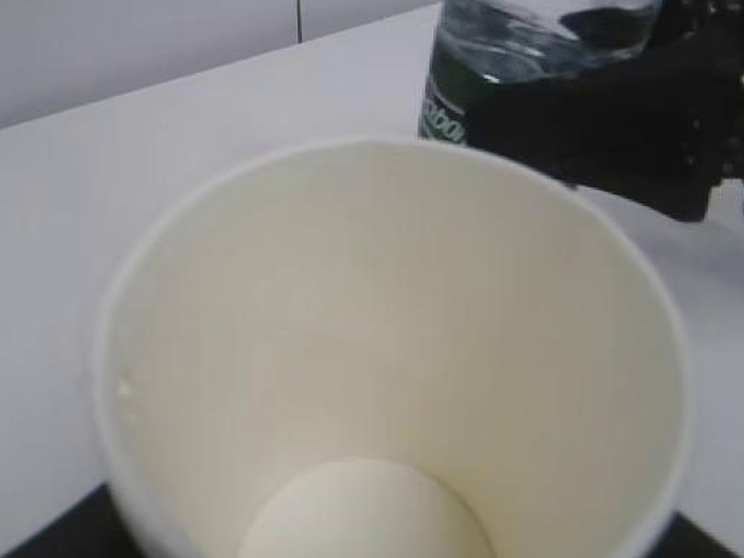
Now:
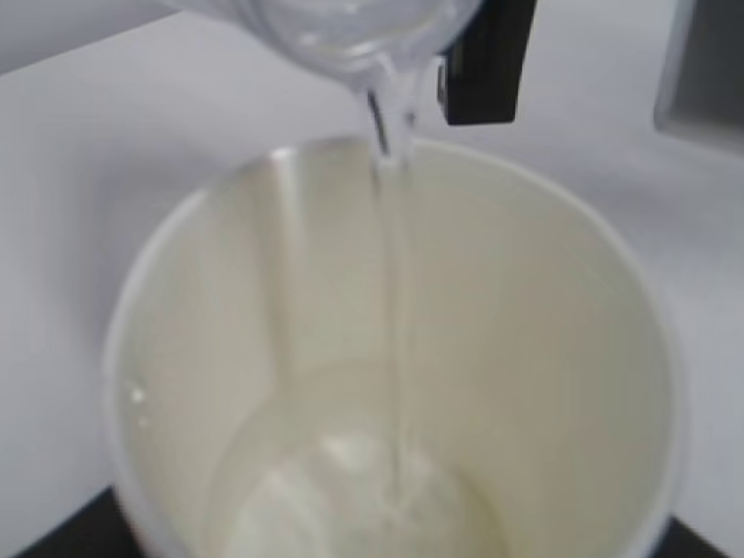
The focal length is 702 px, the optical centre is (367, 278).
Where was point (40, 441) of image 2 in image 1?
[94, 433]
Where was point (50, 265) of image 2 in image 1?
[109, 277]
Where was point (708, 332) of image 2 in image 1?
[718, 379]
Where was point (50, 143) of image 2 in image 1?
[114, 168]
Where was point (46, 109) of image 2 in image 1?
[111, 137]
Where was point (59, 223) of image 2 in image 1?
[118, 240]
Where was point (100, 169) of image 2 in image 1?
[158, 194]
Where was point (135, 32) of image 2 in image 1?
[195, 72]
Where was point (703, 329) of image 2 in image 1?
[713, 376]
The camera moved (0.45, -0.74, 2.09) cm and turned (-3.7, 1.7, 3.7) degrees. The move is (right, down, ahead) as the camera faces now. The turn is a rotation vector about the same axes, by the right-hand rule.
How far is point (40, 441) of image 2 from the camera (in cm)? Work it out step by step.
Same point in image 1: (94, 433)
Lens distortion: small
Corrected for the turn = (94, 433) rotated by (3.7, -1.7, -3.7) degrees = (83, 405)
Disparity in x = 83 − 40 = 43 px
Pixels from centre = 83 − 367 = -284 px
Depth = (focal length × move right − pixels from centre × move ahead) ÷ disparity = (702 × 0.45 − (-284) × 2.09) ÷ 43 = (315.9 − (-593.56)) ÷ 43 = 909.46 ÷ 43 = 21.2 cm
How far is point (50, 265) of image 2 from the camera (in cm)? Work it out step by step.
Same point in image 1: (109, 277)
Lens distortion: small
Corrected for the turn = (109, 277) rotated by (3.7, -1.7, -3.7) degrees = (84, 249)
Disparity in x = 84 − 50 = 34 px
Pixels from centre = 84 − 367 = -283 px
Depth = (focal length × move right − pixels from centre × move ahead) ÷ disparity = (702 × 0.45 − (-283) × 2.09) ÷ 34 = (315.9 − (-591.47)) ÷ 34 = 907.37 ÷ 34 = 26.7 cm
